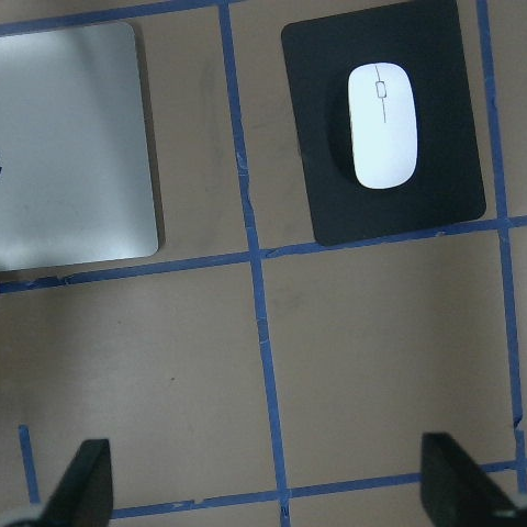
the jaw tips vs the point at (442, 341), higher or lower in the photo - Lower
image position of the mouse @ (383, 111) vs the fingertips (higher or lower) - Higher
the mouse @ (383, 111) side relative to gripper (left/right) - Right
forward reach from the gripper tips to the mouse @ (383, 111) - 31 cm
